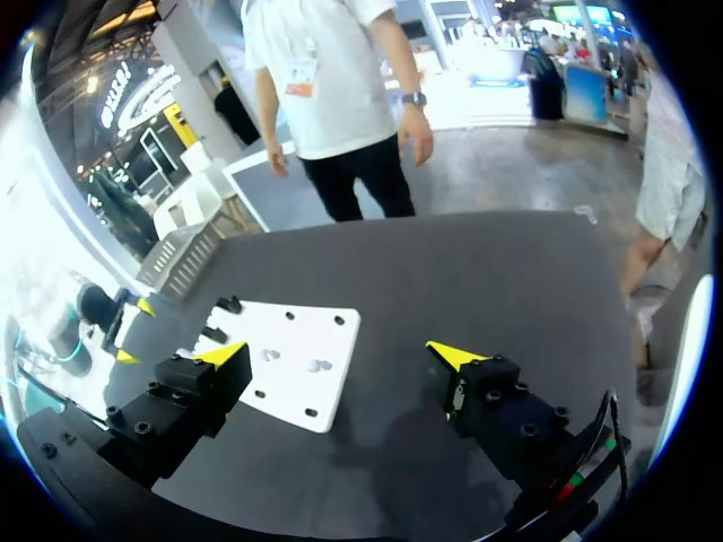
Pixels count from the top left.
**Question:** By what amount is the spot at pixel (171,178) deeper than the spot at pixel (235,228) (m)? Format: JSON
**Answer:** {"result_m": 1.7}

